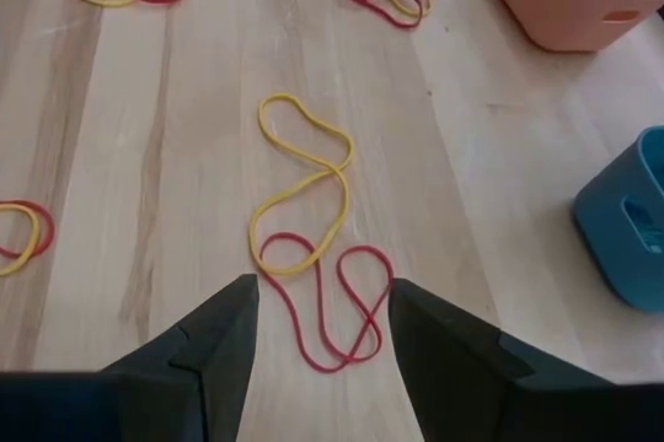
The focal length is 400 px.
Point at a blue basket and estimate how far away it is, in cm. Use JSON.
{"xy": [627, 220], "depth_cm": 22.2}
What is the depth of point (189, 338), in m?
0.07
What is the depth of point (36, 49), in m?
0.25
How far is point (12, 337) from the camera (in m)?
0.17
